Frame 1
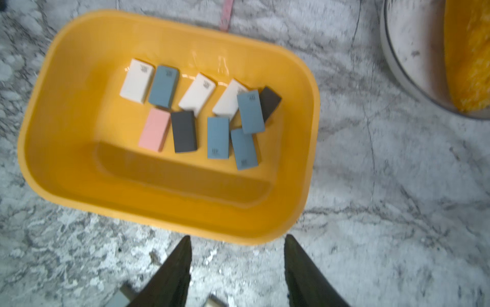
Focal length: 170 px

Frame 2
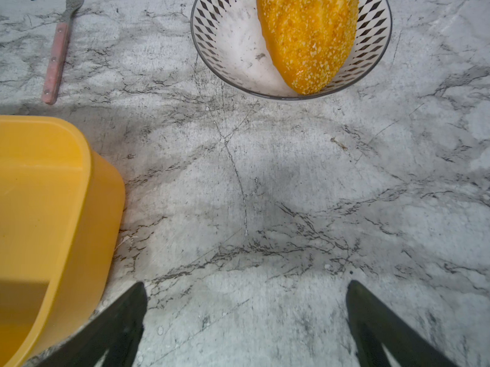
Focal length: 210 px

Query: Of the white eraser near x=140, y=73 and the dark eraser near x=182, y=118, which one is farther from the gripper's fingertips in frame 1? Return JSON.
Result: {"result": "white eraser"}
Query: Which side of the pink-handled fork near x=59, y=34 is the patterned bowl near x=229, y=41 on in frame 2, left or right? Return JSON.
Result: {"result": "right"}
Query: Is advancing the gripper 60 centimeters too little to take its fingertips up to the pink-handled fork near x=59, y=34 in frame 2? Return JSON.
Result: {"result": false}
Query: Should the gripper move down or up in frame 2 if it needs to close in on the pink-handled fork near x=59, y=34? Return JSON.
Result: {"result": "up"}
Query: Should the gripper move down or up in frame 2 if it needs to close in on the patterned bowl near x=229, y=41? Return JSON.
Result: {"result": "up"}
